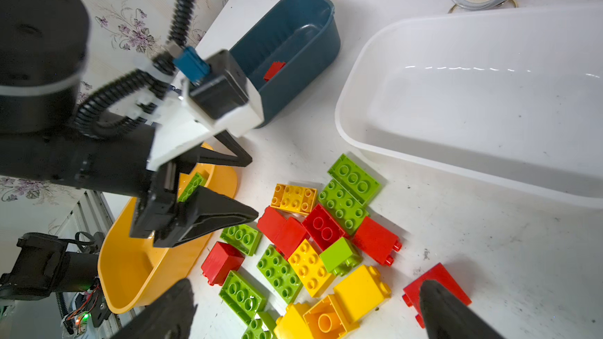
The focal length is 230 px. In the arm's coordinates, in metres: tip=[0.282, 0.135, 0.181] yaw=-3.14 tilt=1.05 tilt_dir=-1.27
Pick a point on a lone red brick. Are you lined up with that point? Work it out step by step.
Lone red brick: at (446, 276)
Spot straight below the gripper: (376, 294)
Offset right in the picture ≈ 0.057 m
Offset up in the picture ≈ 0.011 m
Picture right, in the arm's axes = (cos(yaw), sin(yaw)) = (cos(-3.14), sin(-3.14)) = (-1.000, -0.002)
Picture up, in the arm's axes = (-sin(yaw), cos(yaw)) = (0.002, -1.000)
Move = offset right × picture right + offset up × picture up = 0.057 × (-1.000, -0.002) + 0.011 × (0.002, -1.000) = (-0.057, -0.011) m
Target = tip + move = (0.282, 0.135) + (-0.057, -0.011) = (0.225, 0.124) m
Distance to move = √((-0.057)² + (-0.011)²) = 0.058 m
Lined up (within 0.02 m)? 0.058 ≥ 0.02, so no
